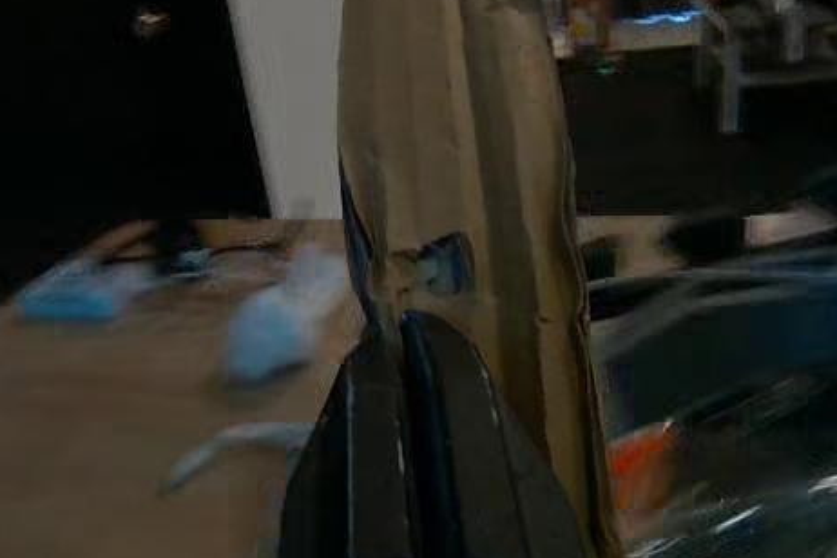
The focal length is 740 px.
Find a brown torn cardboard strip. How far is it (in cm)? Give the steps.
Position in the image: (455, 140)
Edges: (372, 262), (574, 229)
Size in pixels = √((574 - 372)² + (262 - 229)²) = 205 px
Actual size ≈ 3.5 cm
Distance from the camera = focal length · actual size / size in pixels = 740 · 3.5 / 205 = 12.6 cm
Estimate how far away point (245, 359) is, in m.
0.404
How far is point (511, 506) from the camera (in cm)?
7.0
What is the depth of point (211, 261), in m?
0.545
